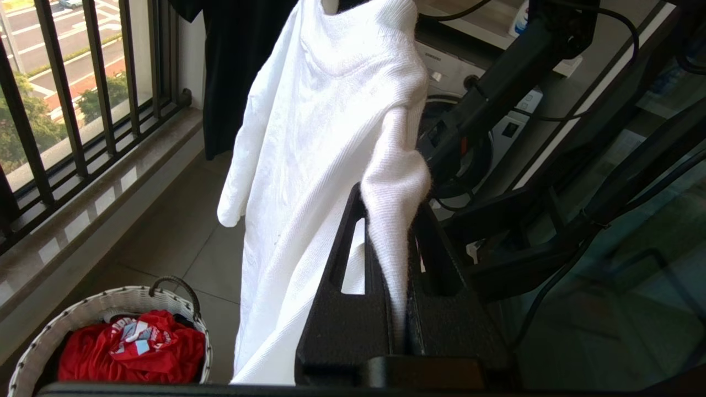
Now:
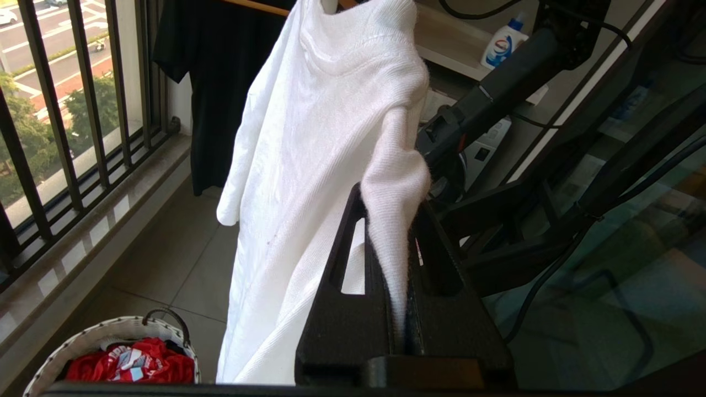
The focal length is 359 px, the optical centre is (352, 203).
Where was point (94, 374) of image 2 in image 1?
[96, 345]
